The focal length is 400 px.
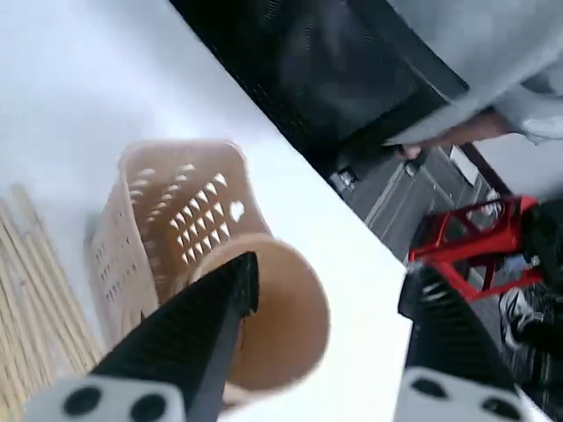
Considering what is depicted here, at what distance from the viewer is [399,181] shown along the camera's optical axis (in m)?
1.68

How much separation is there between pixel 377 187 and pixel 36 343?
4.708 ft

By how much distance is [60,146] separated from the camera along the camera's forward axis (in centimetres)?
35.7

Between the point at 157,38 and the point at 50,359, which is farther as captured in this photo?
the point at 157,38

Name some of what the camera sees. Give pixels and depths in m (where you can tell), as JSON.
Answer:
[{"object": "paper cup", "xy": [281, 326]}, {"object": "basket", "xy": [176, 202], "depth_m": 0.319}]

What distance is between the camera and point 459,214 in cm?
158.8

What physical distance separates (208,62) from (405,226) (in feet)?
4.22

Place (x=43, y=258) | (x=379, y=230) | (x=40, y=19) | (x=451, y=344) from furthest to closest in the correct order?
(x=379, y=230) > (x=40, y=19) > (x=43, y=258) > (x=451, y=344)

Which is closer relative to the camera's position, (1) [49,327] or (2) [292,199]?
(1) [49,327]

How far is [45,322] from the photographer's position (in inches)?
11.84

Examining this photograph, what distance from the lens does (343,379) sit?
408mm

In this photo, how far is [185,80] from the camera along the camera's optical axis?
45.3cm

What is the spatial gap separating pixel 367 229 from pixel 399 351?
0.476 feet

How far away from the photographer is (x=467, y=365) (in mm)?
83

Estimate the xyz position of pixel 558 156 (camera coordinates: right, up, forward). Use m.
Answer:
(1.219, 0.214, 1.734)

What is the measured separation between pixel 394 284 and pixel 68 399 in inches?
18.16

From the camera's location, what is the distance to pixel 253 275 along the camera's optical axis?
12.9cm

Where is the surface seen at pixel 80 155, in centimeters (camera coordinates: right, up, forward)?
(-17.7, 4.5, 36.3)
